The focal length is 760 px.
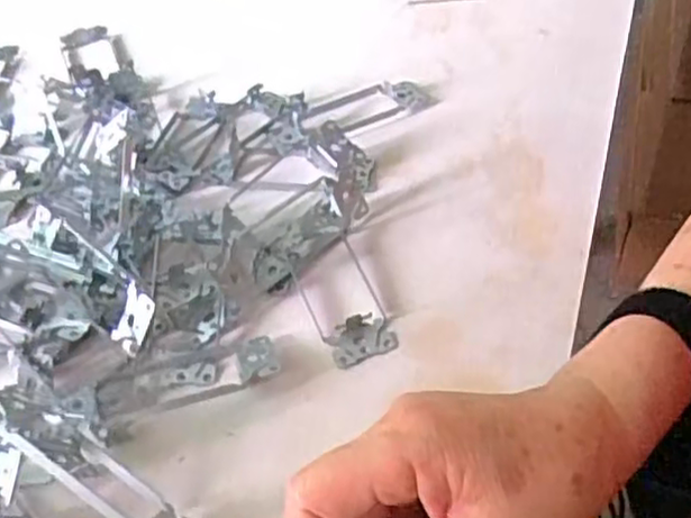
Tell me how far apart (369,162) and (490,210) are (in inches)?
3.37

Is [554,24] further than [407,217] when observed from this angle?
Yes

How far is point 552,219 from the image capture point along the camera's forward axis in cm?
43.9

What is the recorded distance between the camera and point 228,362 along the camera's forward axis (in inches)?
15.71

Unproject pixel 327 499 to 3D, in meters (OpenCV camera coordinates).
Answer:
(-0.006, 0.087, 0.268)

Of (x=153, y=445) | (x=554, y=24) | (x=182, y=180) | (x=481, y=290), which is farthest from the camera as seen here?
(x=554, y=24)

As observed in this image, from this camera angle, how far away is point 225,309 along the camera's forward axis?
0.418 m

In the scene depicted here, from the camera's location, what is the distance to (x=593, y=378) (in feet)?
0.965

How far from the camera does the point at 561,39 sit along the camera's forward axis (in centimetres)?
54.8

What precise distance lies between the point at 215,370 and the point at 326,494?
0.145 metres

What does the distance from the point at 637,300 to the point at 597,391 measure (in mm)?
60

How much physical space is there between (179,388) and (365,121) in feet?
0.700

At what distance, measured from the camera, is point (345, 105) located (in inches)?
20.46

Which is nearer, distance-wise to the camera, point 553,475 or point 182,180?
point 553,475

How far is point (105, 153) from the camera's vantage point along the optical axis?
0.483 meters

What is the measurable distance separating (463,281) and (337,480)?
0.584 ft

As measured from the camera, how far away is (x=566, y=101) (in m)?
0.503

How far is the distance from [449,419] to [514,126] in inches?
10.88

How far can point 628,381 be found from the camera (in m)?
0.289

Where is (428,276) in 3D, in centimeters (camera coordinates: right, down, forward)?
(4.7, 1.1, 42.1)

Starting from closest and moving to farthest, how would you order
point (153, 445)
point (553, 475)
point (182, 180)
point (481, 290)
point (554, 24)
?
point (553, 475) → point (153, 445) → point (481, 290) → point (182, 180) → point (554, 24)

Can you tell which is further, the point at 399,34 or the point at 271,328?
the point at 399,34

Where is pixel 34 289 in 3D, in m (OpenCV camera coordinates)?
(-0.163, 0.018, 0.422)
